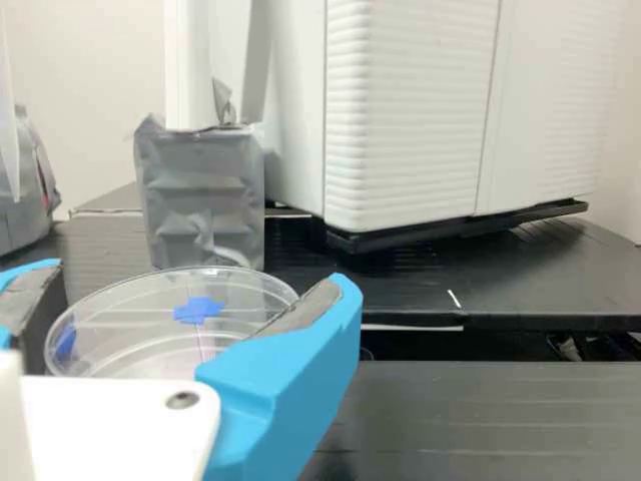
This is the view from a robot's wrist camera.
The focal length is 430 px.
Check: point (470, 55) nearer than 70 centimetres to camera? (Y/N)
Y
